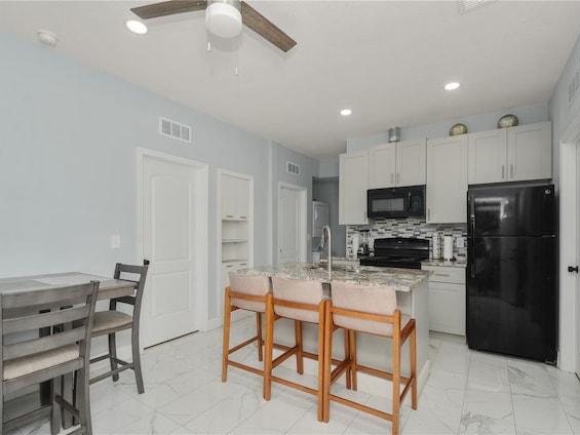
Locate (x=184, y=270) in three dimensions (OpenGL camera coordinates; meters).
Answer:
(-1.25, -0.63, -3.73)

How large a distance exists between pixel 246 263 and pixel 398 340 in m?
3.02

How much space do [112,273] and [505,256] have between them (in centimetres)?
373

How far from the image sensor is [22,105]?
93.7 inches

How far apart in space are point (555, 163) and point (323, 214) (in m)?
3.92

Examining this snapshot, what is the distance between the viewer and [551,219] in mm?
2799

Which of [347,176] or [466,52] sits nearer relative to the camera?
[466,52]

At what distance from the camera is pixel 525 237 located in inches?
114

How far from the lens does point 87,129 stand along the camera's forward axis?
2756 mm

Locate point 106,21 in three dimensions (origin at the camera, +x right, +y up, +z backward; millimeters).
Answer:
(-1256, 1346, -2165)

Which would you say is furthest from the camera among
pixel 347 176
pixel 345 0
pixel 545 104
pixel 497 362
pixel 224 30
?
pixel 347 176

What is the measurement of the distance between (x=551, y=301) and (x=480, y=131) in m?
2.05

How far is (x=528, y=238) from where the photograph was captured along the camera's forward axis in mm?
2888

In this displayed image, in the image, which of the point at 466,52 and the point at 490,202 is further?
the point at 490,202

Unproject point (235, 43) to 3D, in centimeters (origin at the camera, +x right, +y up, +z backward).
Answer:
(-42, 134, -241)

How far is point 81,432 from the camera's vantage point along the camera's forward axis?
181 cm

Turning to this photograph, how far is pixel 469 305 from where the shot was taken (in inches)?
125

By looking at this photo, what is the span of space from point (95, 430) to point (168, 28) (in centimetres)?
270

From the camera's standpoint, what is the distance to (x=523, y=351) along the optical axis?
2902 mm

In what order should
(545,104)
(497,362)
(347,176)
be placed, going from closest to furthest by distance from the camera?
(497,362), (545,104), (347,176)

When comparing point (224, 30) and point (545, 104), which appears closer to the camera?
point (224, 30)

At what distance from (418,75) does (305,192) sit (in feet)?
10.5

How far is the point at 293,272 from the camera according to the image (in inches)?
99.4
